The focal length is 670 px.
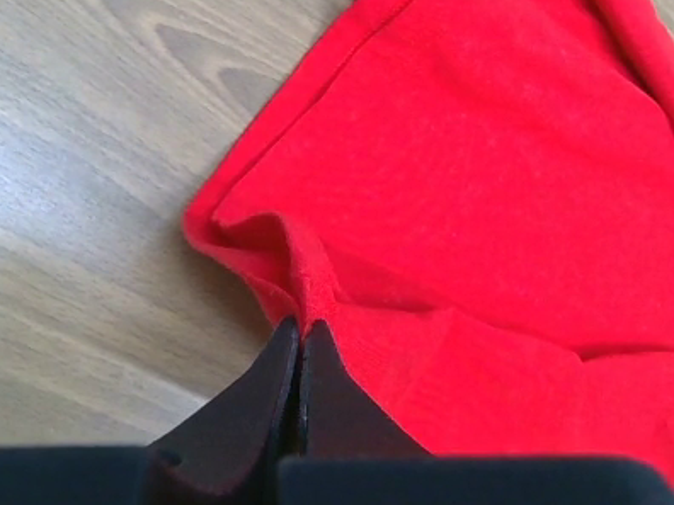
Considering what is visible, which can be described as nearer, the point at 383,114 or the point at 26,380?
the point at 26,380

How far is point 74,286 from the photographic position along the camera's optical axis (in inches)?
9.04

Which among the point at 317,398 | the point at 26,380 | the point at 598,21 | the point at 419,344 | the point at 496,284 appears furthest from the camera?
the point at 598,21

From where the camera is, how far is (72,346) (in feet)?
0.75

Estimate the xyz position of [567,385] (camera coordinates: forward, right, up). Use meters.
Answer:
(0.314, 0.108, -0.062)

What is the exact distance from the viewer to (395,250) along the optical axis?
0.28 metres

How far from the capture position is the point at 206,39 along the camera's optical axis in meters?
0.25

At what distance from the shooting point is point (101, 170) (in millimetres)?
234

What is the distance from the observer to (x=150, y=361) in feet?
0.79

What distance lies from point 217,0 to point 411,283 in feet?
0.45

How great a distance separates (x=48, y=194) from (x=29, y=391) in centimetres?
6.7

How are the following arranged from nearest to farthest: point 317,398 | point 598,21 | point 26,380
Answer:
point 317,398 < point 26,380 < point 598,21

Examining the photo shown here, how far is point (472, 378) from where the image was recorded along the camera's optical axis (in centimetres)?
28.9

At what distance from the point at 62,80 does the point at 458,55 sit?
160mm

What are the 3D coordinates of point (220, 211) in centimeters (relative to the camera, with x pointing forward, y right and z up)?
(24.4, -4.3, 1.5)

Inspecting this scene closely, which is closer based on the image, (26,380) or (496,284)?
(26,380)

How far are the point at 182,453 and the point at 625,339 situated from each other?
311 millimetres

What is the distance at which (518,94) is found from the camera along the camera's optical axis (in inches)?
11.80

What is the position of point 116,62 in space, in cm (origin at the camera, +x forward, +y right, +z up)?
(23.6, -7.9, 6.8)

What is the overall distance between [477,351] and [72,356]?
165mm

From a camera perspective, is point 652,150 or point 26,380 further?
point 652,150

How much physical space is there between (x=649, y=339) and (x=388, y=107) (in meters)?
0.19

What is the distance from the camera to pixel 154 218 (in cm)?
24.2
